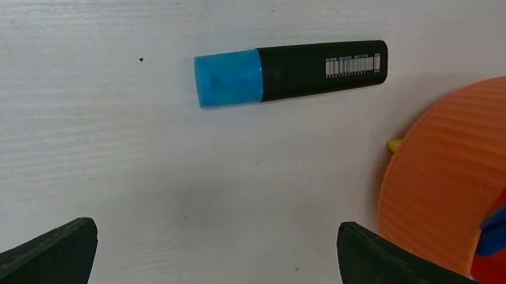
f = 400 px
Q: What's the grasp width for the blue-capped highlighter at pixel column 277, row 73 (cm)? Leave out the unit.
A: 2.6
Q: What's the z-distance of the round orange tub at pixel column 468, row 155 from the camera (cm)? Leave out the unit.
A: 16.8
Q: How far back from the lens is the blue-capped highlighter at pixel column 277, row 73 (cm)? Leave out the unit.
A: 20.1
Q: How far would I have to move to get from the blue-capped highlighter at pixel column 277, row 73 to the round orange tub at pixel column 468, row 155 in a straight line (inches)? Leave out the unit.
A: 3.7
